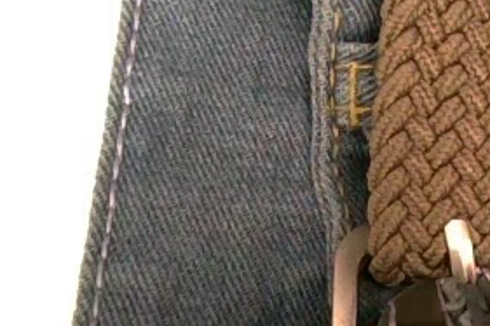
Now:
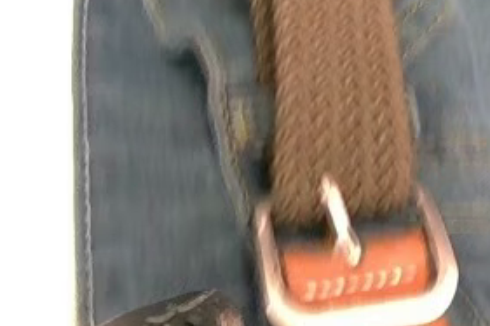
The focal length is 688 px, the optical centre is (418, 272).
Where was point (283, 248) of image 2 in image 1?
moved
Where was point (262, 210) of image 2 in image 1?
moved
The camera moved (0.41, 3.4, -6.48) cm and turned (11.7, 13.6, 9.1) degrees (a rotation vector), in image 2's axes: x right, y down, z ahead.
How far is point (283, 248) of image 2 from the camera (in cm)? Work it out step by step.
Match in image 1: it moved, so can't triangulate
Estimated depth ≈ 14.1 cm
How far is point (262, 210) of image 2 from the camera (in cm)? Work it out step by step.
Match in image 1: it moved, so can't triangulate
Estimated depth ≈ 14.7 cm
